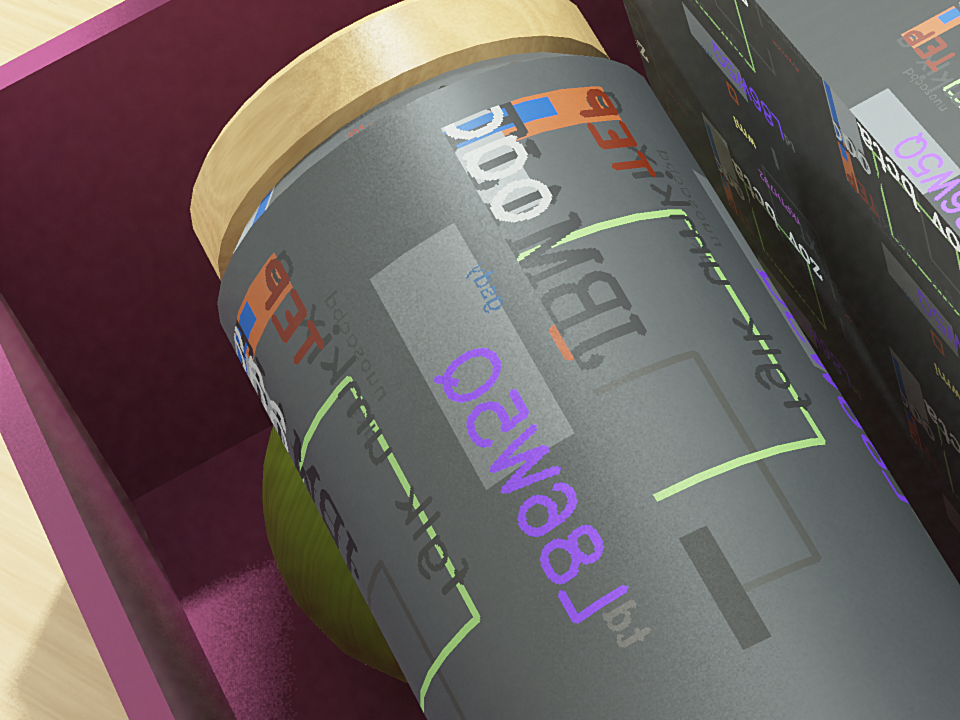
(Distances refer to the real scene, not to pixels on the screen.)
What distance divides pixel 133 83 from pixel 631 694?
0.189 meters

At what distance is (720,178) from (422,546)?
0.444 ft

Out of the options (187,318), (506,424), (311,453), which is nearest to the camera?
(506,424)

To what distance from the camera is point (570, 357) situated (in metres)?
0.404

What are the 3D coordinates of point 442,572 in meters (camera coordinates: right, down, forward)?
(-0.006, 0.031, 0.407)

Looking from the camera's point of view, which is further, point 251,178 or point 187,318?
point 187,318

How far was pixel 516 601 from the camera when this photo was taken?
0.398m

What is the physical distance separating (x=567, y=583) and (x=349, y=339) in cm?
5.4

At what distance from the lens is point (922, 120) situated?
399mm

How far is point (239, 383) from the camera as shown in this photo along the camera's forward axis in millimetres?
587

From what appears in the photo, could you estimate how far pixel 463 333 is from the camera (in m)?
0.409

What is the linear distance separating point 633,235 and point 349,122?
49 mm

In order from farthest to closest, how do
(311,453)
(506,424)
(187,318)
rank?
(187,318)
(311,453)
(506,424)

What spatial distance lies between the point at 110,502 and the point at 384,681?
0.219 ft

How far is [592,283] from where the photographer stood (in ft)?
1.345

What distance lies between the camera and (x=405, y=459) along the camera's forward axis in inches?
16.19

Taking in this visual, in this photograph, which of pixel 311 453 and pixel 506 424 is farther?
pixel 311 453

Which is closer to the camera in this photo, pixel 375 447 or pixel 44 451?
pixel 375 447

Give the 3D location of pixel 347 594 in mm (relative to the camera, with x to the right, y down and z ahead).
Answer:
(-24, 42, 499)

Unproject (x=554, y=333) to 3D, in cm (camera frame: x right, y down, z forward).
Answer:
(1.1, -0.4, 40.6)

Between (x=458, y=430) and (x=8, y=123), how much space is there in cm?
15.0

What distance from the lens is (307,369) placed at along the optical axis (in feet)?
1.397

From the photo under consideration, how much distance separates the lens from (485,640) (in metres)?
0.401
